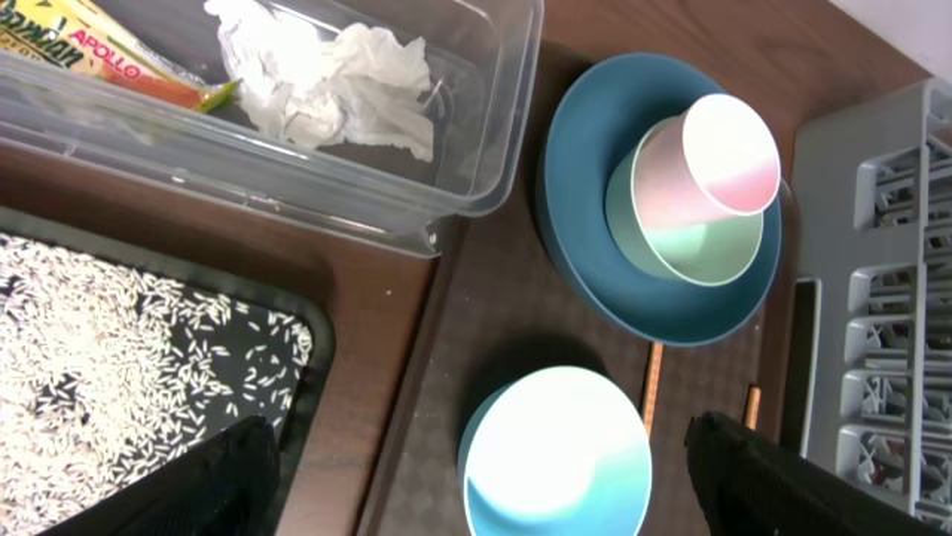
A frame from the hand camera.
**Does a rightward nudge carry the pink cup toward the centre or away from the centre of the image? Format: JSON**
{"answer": "away from the centre"}

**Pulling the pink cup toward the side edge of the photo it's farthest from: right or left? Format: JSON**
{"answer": "left"}

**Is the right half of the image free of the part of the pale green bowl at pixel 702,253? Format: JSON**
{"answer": "no"}

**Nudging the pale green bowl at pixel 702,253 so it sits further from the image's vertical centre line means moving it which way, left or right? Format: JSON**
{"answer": "right"}

